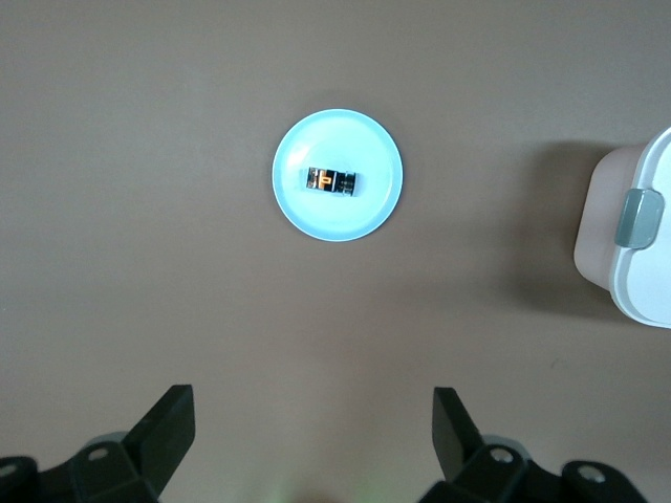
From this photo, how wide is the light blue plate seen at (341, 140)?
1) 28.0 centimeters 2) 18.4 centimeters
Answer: 2
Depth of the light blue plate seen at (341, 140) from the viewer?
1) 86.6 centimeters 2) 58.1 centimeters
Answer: 2
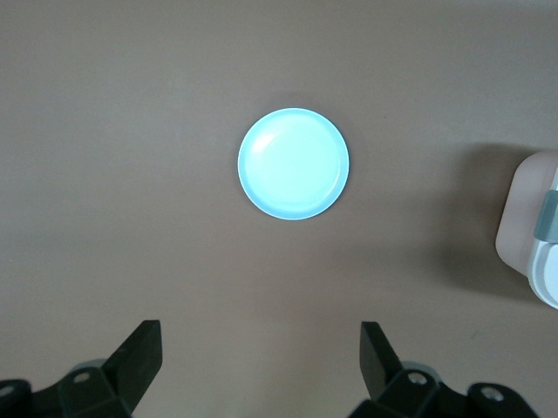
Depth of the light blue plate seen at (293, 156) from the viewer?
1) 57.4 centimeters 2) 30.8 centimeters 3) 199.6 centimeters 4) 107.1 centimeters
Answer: 1
